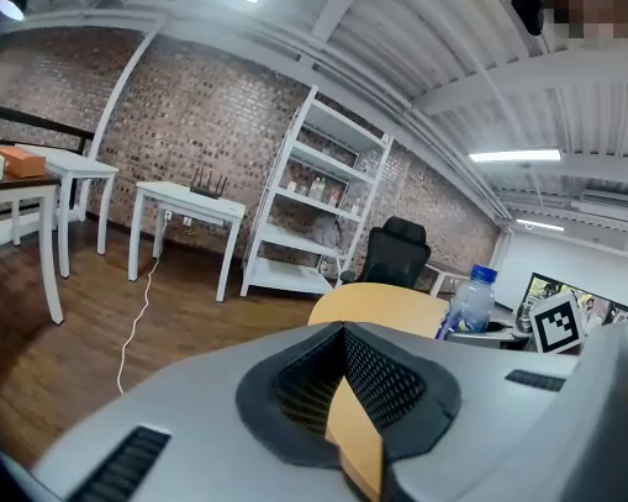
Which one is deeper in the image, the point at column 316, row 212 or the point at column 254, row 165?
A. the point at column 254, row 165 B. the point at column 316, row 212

B

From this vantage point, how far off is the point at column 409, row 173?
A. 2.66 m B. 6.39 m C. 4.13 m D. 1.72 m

A

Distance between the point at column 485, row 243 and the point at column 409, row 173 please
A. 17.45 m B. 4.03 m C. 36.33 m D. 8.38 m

B

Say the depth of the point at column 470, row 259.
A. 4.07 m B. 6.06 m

A

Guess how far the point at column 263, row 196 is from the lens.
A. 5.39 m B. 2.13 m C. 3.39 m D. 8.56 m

B

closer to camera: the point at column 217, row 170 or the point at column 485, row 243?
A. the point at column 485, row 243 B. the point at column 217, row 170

B

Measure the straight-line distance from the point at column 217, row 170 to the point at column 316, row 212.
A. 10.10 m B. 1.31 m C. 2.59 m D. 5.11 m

B

